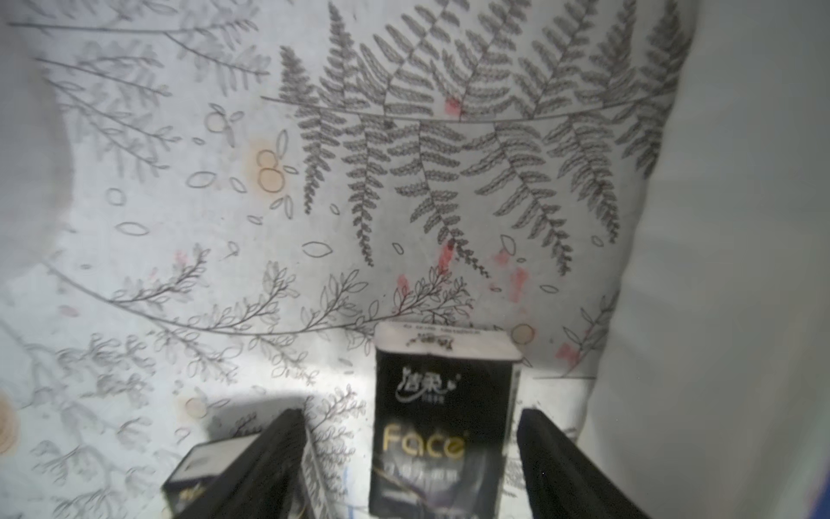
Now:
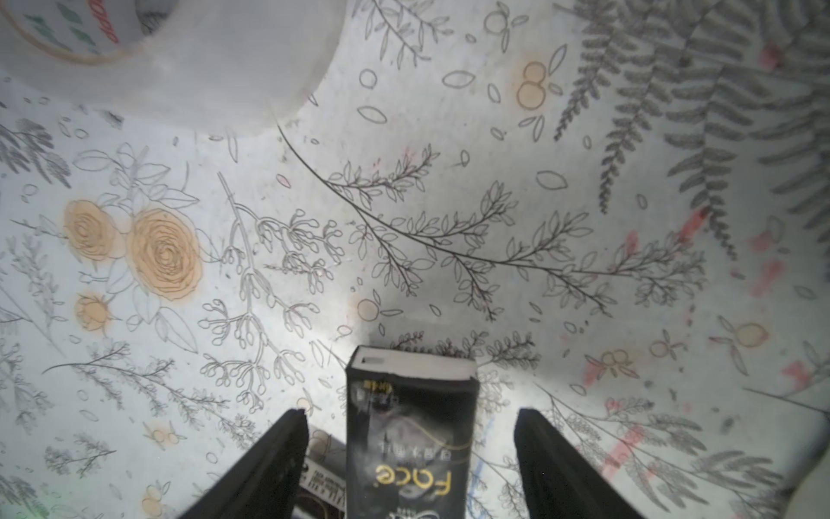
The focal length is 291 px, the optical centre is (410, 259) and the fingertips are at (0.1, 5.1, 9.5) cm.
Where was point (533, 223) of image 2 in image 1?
[316, 290]
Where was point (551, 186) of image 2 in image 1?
[319, 254]
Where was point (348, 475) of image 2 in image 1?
out of view
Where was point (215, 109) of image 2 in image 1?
out of view
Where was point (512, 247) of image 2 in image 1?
[305, 315]
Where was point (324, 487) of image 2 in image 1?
out of view
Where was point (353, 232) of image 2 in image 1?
[156, 341]
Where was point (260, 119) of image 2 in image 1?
[20, 259]
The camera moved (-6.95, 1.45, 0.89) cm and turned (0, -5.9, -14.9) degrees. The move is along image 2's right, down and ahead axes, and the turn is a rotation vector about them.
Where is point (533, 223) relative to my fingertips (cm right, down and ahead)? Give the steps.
Same point in image 1: (316, 290)
Lens distortion: small
Without the rotation = (316, 290) rotated by (0, 5.9, 14.9) degrees = (343, 268)
Parallax in x = 343 - 533 = -190 px
Pixels from centre = 343 - 410 = -67 px
Depth = (focal length * move right - pixels from centre * move ahead) / parallax = (291 * (-6.95) - (-67) * 0.89) / (-190) = (-2022.45 - (-59.63)) / (-190) = -1962.82 / (-190) = 10.3 cm
Right of the camera = (x - centre x) * depth / focal length = (533 - 410) * 10.3 / 291 = 4.4 cm
Down from the camera = (y - centre y) * depth / focal length = (223 - 259) * 10.3 / 291 = -1.3 cm
From the fingertips = (right, down, depth) - fingertips = (4.4, -1.3, 10.3) - (0.1, 5.1, 9.5) = (4.3, -6.4, 0.8) cm
Between the fingers? no
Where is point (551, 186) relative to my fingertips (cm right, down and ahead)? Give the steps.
Same point in image 1: (319, 254)
Lens distortion: small
Without the rotation = (319, 254) rotated by (0, 5.9, 14.9) degrees = (355, 235)
Parallax in x = 355 - 551 = -196 px
Pixels from centre = 355 - 410 = -55 px
Depth = (focal length * move right - pixels from centre * move ahead) / parallax = (291 * (-6.95) - (-55) * 0.89) / (-196) = (-2022.45 - (-48.95)) / (-196) = -1973.5 / (-196) = 10.1 cm
Right of the camera ~ 4.9 cm
Down from the camera ~ -2.3 cm
From the fingertips = (right, down, depth) - fingertips = (4.9, -2.3, 10.1) - (0.1, 5.1, 9.5) = (4.8, -7.4, 0.6) cm
Between the fingers? no
